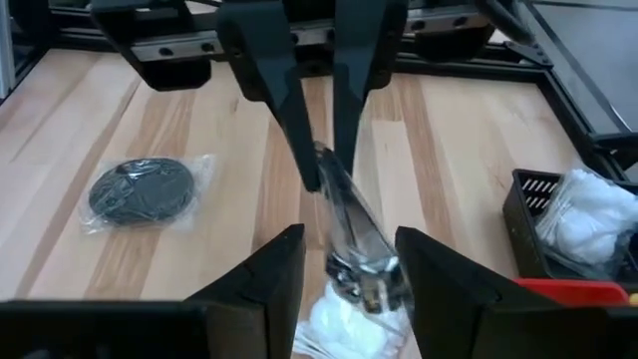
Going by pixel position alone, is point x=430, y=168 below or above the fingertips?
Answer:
Above.
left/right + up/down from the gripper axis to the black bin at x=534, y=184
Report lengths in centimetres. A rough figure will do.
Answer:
21 cm to the right, 6 cm down.
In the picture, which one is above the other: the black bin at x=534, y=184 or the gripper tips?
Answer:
The black bin at x=534, y=184.
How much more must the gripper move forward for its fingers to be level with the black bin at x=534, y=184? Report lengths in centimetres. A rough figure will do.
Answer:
21 cm.
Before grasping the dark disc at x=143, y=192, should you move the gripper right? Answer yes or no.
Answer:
No.
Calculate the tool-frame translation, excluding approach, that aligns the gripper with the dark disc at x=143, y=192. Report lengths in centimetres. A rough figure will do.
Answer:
18 cm to the left, 6 cm down.
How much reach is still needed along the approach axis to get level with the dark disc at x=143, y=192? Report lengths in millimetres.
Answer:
191 mm.
